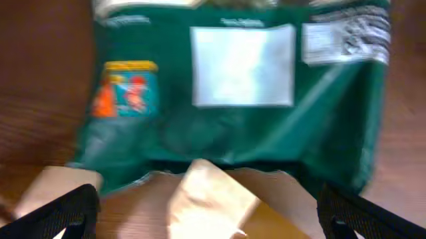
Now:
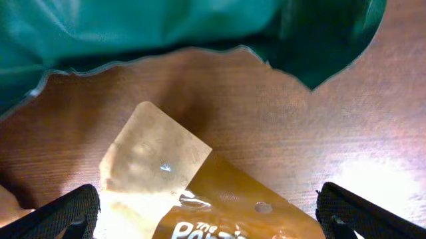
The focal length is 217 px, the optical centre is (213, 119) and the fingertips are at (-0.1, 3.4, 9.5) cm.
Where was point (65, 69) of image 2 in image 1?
[161, 169]
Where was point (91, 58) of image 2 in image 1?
[179, 165]
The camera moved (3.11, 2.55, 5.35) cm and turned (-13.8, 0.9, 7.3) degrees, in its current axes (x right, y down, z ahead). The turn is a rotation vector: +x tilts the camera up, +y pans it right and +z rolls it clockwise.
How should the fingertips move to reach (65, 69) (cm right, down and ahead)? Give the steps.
In image 1: (161, 169)
Lens distortion: small
Corrected for the turn = (161, 169) rotated by (13.8, -0.9, -7.3) degrees = (162, 122)
Disparity in x = 162 - 65 = 97 px
Pixels from centre = 162 - 213 = -51 px
Depth = (focal length × move right - pixels from centre × move ahead) / disparity = (217 × 3.11 - (-51) × 5.35) / 97 = (674.87 - (-272.85)) / 97 = 947.72 / 97 = 9.8 cm
Right of the camera = (x - centre x) × depth / focal length = (65 - 213) × 9.8 / 217 = -6.7 cm
Down from the camera = (y - centre y) × depth / focal length = (69 - 119) × 9.8 / 217 = -2.3 cm
From the fingertips = (right, down, depth) - fingertips = (-6.7, -2.3, 9.8) - (-0.1, 3.4, 9.5) = (-6.6, -5.7, 0.3) cm
Would closing now pinch that exact spot? no
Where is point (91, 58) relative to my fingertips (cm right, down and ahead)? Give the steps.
In image 1: (179, 165)
Lens distortion: small
Corrected for the turn = (179, 165) rotated by (13.8, -0.9, -7.3) degrees = (179, 116)
Disparity in x = 179 - 91 = 88 px
Pixels from centre = 179 - 213 = -34 px
Depth = (focal length × move right - pixels from centre × move ahead) / disparity = (217 × 3.11 - (-34) × 5.35) / 88 = (674.87 - (-181.9)) / 88 = 856.77 / 88 = 9.7 cm
Right of the camera = (x - centre x) × depth / focal length = (91 - 213) × 9.7 / 217 = -5.5 cm
Down from the camera = (y - centre y) × depth / focal length = (58 - 119) × 9.7 / 217 = -2.7 cm
From the fingertips = (right, down, depth) - fingertips = (-5.5, -2.7, 9.7) - (-0.1, 3.4, 9.5) = (-5.4, -6.1, 0.2) cm
Would closing now pinch that exact spot? no
